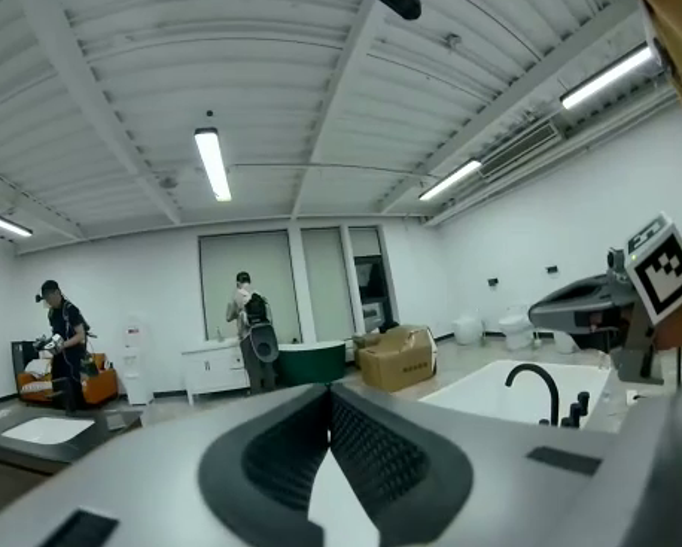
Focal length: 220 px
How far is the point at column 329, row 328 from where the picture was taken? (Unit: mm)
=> That's 3825mm.
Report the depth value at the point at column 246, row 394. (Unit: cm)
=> Roughly 274.5cm from the viewpoint.
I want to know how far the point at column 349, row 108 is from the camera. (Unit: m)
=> I'd say 1.824m.
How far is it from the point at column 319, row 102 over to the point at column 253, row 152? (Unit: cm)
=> Somewhere around 90.9cm.
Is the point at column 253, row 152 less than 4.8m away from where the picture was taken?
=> Yes.
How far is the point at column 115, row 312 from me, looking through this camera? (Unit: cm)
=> 251.3cm, roughly.
